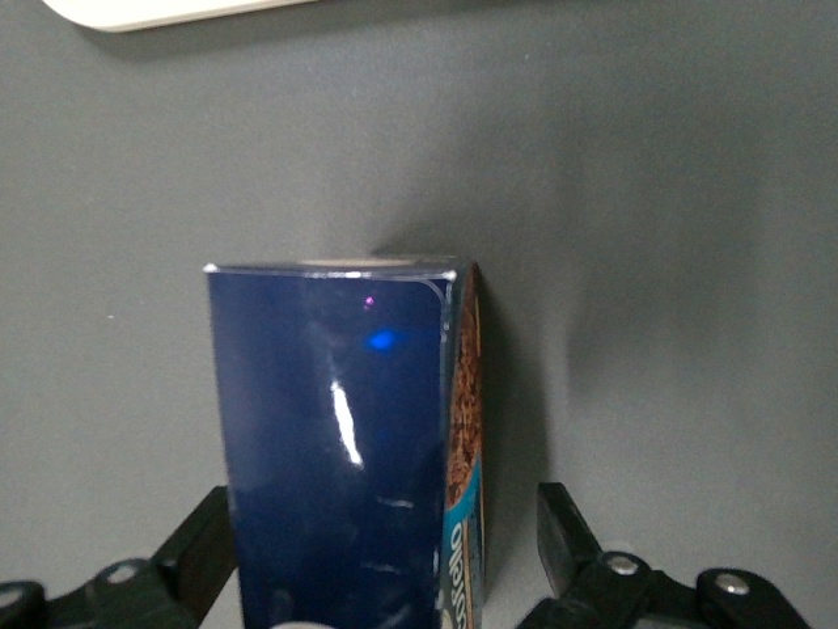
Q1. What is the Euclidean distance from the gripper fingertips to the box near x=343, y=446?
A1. 60 mm

